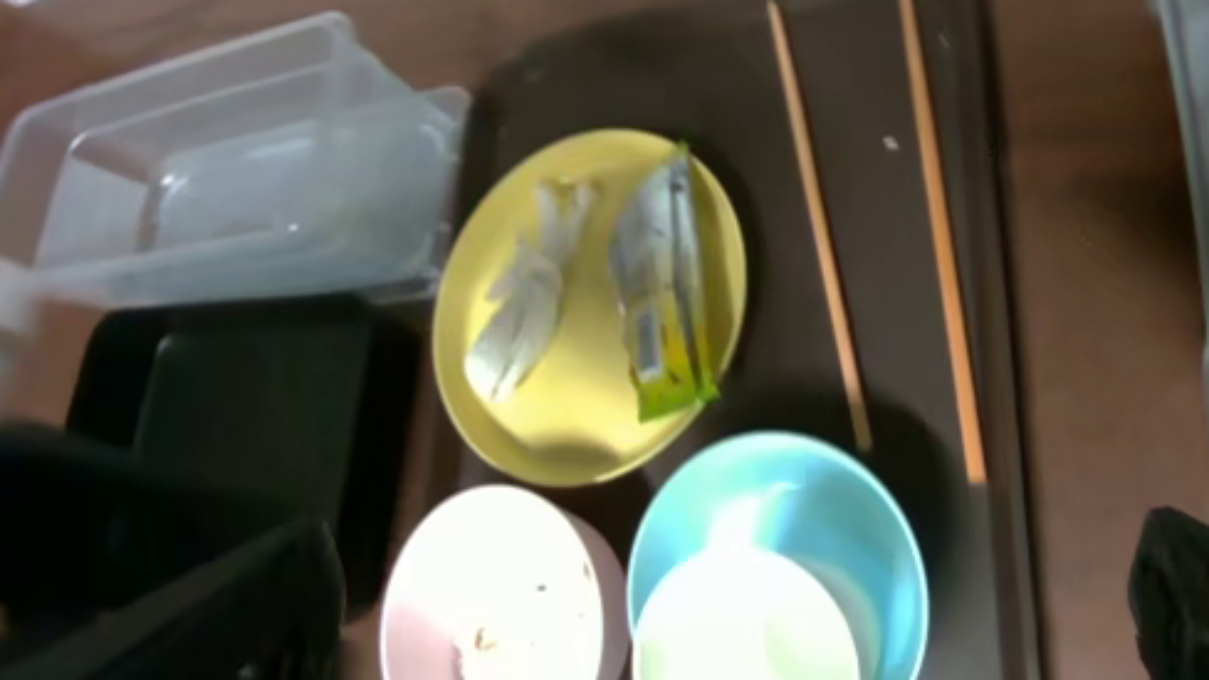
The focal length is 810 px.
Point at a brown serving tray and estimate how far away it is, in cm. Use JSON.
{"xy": [663, 70], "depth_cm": 44.6}
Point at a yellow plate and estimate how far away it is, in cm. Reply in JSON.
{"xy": [564, 438], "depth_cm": 40.5}
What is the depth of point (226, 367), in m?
0.533
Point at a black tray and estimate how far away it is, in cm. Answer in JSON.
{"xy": [250, 394], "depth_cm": 51.5}
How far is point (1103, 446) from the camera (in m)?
0.309
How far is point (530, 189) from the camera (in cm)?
44.7
